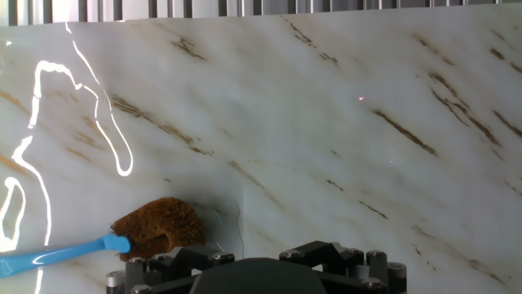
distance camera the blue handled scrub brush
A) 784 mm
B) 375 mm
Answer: B
